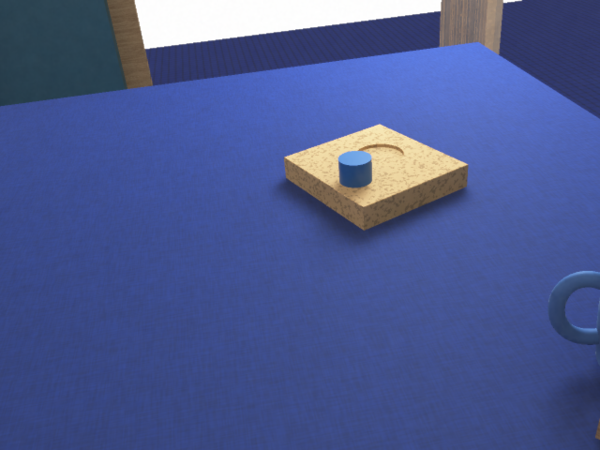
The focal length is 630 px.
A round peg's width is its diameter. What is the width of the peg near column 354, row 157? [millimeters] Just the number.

31

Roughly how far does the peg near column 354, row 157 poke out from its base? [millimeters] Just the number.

23

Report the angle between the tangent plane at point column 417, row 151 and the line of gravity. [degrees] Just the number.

90

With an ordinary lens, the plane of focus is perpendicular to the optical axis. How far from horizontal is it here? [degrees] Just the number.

59

